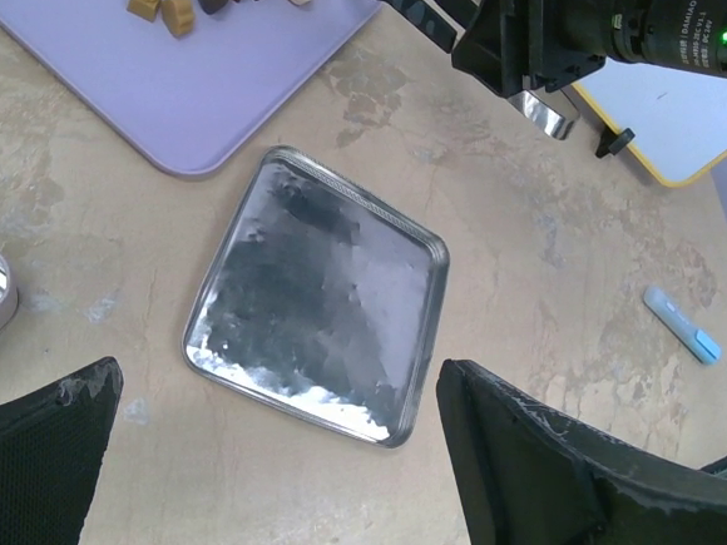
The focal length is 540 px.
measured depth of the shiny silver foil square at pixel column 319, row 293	40.9 cm
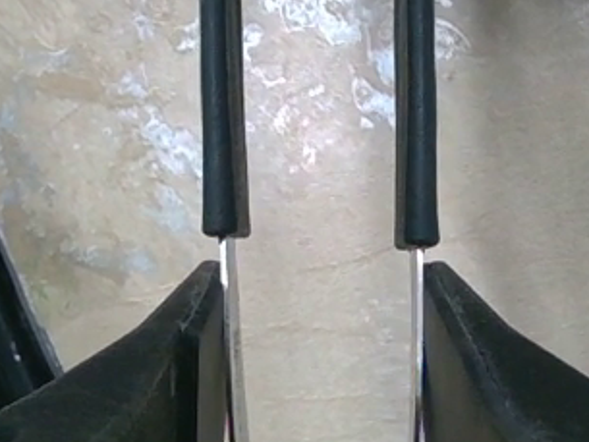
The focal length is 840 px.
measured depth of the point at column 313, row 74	24.2 cm
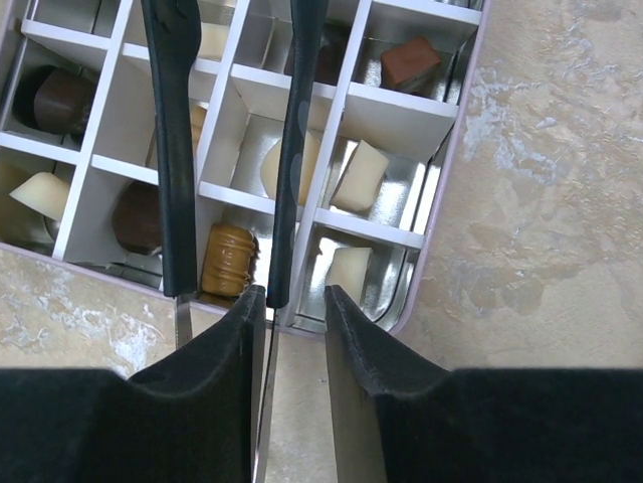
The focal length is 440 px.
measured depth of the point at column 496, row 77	21.3 cm
